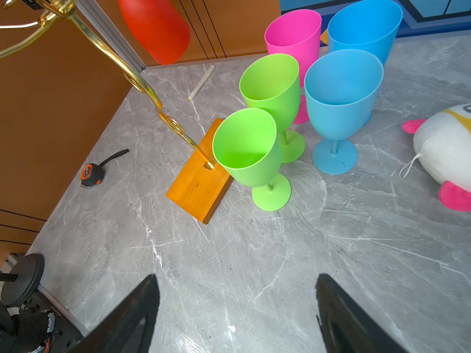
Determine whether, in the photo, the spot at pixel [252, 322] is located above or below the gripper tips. Below.
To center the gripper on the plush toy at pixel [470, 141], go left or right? Right.
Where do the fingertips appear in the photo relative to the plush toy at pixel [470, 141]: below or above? Below.
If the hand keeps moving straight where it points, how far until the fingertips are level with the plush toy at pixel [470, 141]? 6.2 inches.
